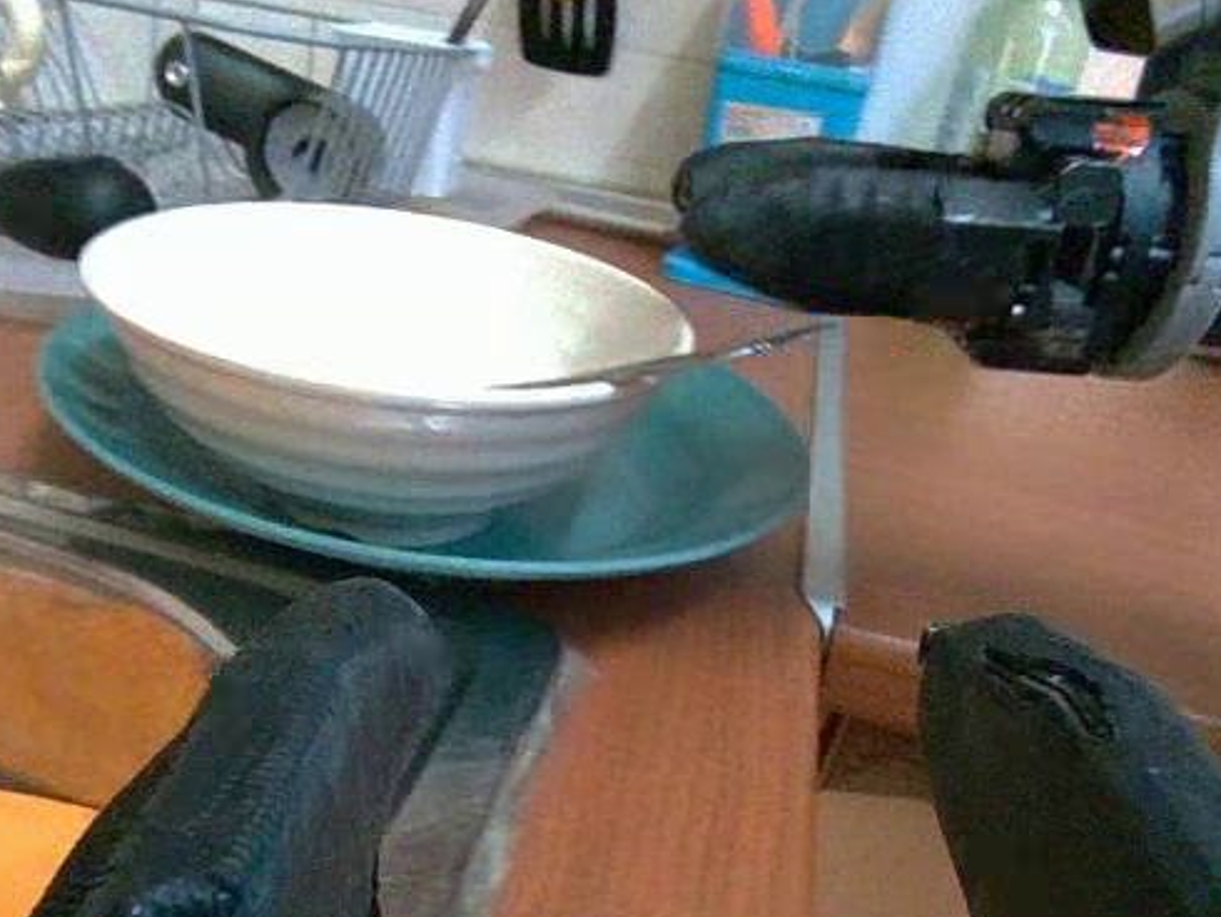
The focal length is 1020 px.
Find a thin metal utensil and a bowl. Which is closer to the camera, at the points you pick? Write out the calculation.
Thin metal utensil: at (674, 362), depth ≈ 25.5 cm
Bowl: at (335, 345), depth ≈ 33.7 cm
Compare the depths: 25.5 < 33.7
Closer: thin metal utensil
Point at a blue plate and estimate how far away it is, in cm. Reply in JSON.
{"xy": [706, 469], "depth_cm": 34.3}
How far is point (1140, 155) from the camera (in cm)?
22.1
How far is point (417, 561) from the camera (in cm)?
22.9
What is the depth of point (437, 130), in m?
0.65
